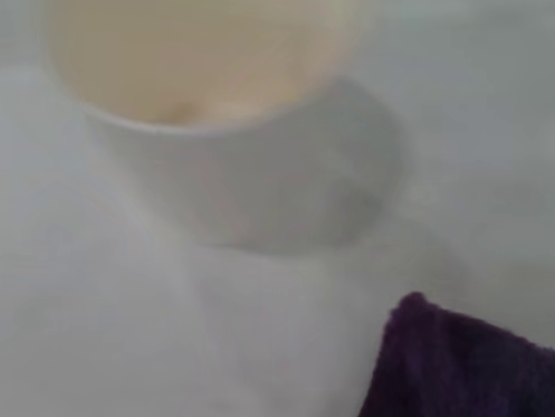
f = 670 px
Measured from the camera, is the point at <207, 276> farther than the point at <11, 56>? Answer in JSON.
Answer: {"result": false}
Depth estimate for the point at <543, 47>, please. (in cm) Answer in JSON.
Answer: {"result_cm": 25.8}
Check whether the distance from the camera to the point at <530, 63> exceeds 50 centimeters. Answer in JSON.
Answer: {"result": false}
